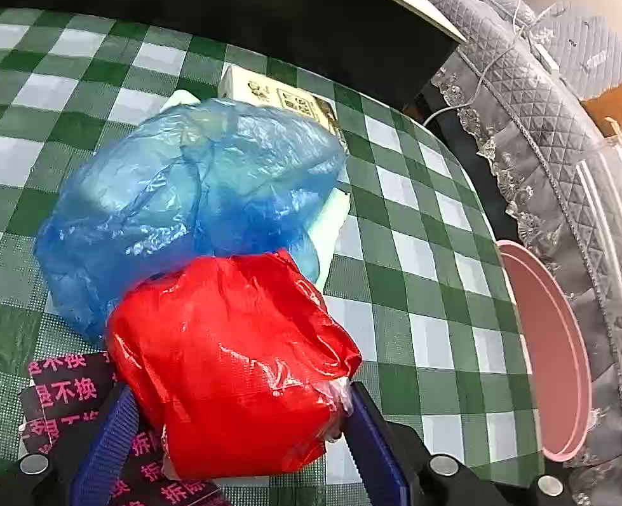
Input: camera to the point at (444, 196) distance pls
Measure in cm. Tell me briefly.
Output: Maybe 30.5 centimetres.
Input: What depth would a depth sensor at the camera report for the point at (305, 395)? Measure in cm. Answer in a sentence.
Output: Its depth is about 9.9 centimetres.
Input: From the camera, how far is the point at (491, 358)? Measure in cm. Tell me briefly.
Output: 23.4 centimetres.
Input: Estimate depth: the point at (100, 25). Measure in cm. Answer in a sentence.
Output: I'd estimate 21.6 centimetres.
Input: Who is nearer to the camera, the point at (464, 294) or the point at (449, 484)? Answer in a sentence.
Output: Pretty sure it's the point at (449, 484).
